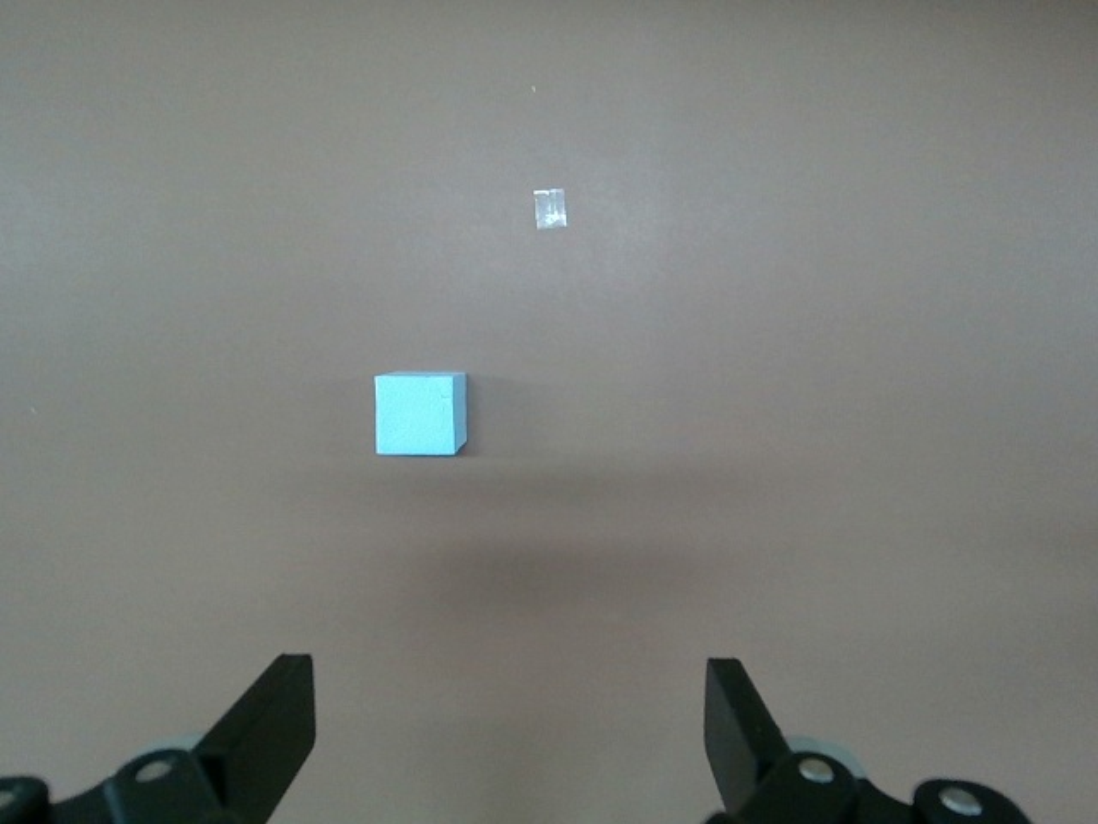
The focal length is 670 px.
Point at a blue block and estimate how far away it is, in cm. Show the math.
Pixel: (417, 414)
Endpoints: (421, 373), (421, 455)
Apparent span = 455 - 373 = 82 px
True span: about 6.2 cm
Depth = focal length * true span / apparent span = 670 * 6.2 / 82 = 50.7 cm
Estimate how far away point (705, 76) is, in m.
0.51
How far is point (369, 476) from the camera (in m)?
0.57
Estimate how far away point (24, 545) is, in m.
0.59
